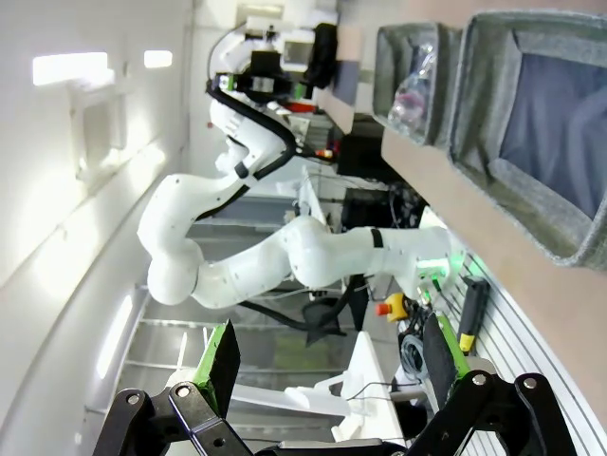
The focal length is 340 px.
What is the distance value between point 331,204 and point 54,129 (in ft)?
7.718

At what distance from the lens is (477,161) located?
1.468 ft

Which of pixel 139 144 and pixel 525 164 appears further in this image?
pixel 139 144

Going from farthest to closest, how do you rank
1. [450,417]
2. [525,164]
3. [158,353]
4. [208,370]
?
[158,353] > [525,164] > [208,370] > [450,417]

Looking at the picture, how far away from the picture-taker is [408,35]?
0.676 meters

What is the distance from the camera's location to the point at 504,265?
42.6 centimetres

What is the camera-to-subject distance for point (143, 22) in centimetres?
315.2

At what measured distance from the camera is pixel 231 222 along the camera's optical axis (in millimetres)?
4684

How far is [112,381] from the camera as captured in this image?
256.2 centimetres

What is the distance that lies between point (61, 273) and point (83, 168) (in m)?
0.856

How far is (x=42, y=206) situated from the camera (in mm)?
1847

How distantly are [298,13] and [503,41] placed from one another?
5.954 meters

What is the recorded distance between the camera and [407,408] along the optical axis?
89.9 centimetres

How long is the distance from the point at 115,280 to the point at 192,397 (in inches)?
137.65

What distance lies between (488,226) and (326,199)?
2638mm

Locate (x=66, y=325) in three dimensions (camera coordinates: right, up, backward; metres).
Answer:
(-1.765, -0.674, -2.133)

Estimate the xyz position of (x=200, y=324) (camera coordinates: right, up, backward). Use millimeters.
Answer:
(-1060, -926, -3448)

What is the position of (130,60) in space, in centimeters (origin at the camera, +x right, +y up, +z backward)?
(-179.1, 181.3, -300.5)

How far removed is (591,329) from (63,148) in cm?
279.2

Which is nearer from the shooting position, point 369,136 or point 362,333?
point 362,333

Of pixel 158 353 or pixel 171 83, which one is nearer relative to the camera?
pixel 158 353

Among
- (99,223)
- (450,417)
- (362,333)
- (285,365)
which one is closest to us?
(450,417)

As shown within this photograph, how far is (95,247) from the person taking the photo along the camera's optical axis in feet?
8.517
